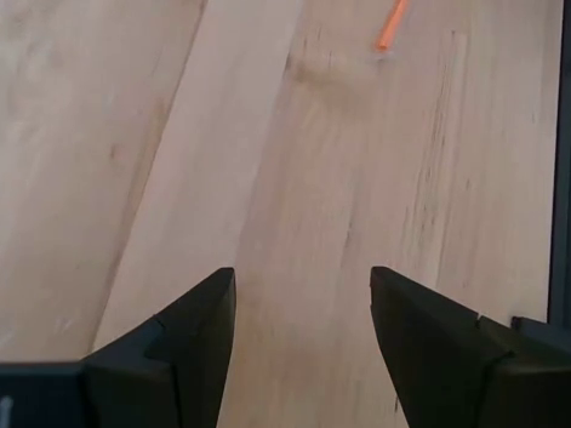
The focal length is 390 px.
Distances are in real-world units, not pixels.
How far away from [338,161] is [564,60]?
6.16 inches

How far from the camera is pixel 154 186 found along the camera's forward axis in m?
0.170

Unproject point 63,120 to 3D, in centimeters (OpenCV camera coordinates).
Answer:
(-9.9, -4.1, 17.0)

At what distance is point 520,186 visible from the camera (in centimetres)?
20.7

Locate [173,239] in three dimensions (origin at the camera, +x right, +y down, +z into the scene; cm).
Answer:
(-4.8, 1.1, 16.7)

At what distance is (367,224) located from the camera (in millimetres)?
185

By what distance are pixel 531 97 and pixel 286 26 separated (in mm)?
141

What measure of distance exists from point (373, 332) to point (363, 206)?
0.188 feet

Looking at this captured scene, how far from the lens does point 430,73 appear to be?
0.697ft

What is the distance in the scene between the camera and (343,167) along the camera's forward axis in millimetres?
190

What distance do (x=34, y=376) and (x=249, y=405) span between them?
13.9 cm

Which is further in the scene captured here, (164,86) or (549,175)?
(549,175)

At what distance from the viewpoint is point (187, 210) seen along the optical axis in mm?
171

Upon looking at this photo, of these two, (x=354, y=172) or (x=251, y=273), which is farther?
(x=354, y=172)

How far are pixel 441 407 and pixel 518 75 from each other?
0.703 ft

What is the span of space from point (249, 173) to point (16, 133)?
10.2cm

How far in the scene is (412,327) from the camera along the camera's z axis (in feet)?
0.269

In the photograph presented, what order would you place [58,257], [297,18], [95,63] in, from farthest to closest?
[297,18]
[95,63]
[58,257]

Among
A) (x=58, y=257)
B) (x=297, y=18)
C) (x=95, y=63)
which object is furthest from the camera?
(x=297, y=18)

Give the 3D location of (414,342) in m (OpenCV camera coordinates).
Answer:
(0.026, 0.027, 0.082)

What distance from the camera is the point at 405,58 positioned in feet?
0.694

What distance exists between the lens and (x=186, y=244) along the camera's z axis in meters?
0.167

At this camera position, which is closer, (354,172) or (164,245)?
(164,245)
